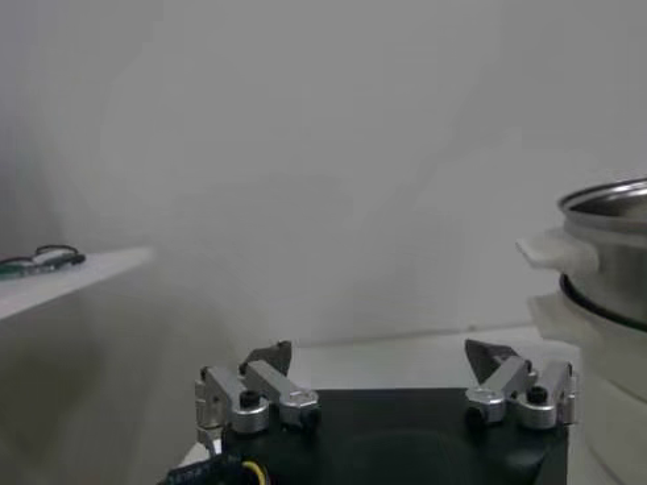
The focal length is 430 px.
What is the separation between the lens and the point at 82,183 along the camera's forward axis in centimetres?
73.4

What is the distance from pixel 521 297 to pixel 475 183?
18.9 centimetres

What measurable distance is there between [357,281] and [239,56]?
1.250ft

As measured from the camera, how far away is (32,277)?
20.93 inches

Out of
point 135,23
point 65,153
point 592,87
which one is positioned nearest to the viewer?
point 592,87

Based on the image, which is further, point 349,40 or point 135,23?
point 135,23

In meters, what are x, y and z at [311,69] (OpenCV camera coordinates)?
(-0.016, -0.251, 0.633)

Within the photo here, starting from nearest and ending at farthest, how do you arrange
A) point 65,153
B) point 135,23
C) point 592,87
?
point 592,87 < point 135,23 < point 65,153

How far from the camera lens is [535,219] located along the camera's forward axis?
2.020 ft

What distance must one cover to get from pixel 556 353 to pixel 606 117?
0.332 meters

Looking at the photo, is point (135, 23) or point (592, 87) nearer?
point (592, 87)

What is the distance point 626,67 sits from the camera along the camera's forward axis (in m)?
0.551

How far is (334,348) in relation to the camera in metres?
0.686

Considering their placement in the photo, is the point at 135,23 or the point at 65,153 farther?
the point at 65,153

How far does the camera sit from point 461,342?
24.44 inches

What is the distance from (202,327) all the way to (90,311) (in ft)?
0.670

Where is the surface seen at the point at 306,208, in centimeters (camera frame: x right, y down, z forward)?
(-2.5, -5.2, 67.5)

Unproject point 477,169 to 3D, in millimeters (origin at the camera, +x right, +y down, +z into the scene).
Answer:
(226, -107, 617)

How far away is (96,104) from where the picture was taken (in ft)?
2.305

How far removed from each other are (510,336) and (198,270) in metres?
0.501

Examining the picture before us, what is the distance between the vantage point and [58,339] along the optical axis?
2.635 ft

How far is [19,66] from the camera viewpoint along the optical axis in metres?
0.713

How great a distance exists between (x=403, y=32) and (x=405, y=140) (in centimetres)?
14.8
